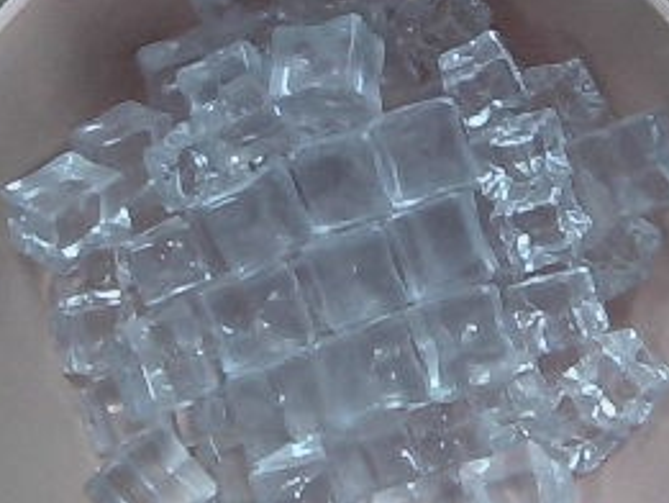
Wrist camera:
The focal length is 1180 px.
- what is distance of the ice seen at column 344, row 319 to the camera
I need it in inches. Round it.
- Its depth is about 12 inches.
- What's the distance from my viewpoint to the point at column 3, row 304 (inches)? Round it.
- Its depth is about 12 inches.
- What's the length of the vector from the point at column 98, row 152 to the ice seen at column 344, row 319 (inches)? Round it.
- About 3 inches apart.
- the depth at the point at column 96, row 358 (inches)? Round it.
- It's about 13 inches away.
- Estimate the distance from the camera to the point at column 98, row 152. I need it in inches. Round it.
- Looks like 13 inches.
- Quick one: depth of the point at column 216, row 127 (inches)? Round it.
- The depth is 12 inches.
